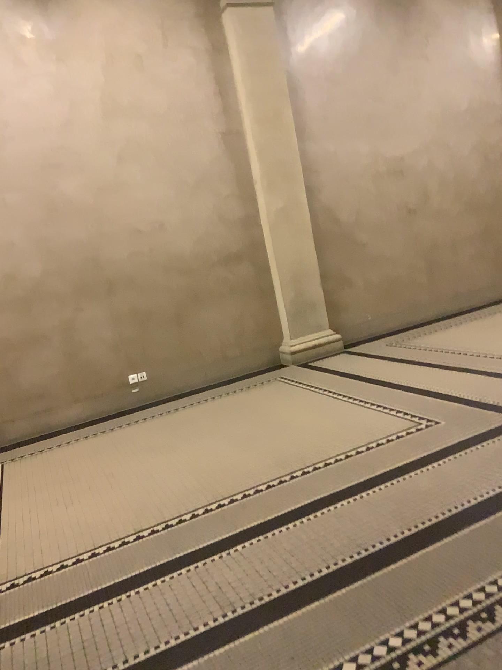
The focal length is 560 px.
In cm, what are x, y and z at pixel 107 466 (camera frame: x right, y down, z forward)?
(-107, 104, 417)

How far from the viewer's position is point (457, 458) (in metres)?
3.15

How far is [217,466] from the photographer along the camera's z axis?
12.4 feet

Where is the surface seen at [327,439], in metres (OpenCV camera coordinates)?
(0.54, 0.78, 3.87)

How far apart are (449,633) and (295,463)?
175 centimetres

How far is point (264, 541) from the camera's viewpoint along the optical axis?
266 centimetres

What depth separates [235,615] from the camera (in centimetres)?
215

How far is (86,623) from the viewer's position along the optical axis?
2.29m

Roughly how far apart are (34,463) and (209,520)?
225cm

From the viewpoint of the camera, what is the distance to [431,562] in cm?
225

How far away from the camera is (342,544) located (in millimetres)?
2492

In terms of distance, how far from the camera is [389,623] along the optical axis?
1.96 m

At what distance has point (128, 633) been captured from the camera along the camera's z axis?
7.10 feet

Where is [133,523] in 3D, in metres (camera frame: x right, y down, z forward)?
(-0.66, 1.10, 3.13)

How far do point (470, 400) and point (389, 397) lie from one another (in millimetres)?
666

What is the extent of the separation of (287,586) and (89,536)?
4.33 ft
